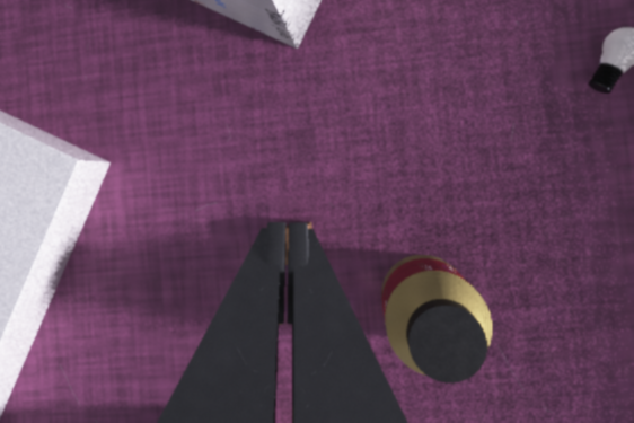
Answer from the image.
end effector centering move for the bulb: 0.165 m to the right; 0.034 m up.
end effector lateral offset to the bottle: 0.059 m to the right.
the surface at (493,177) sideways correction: 0.112 m to the right.
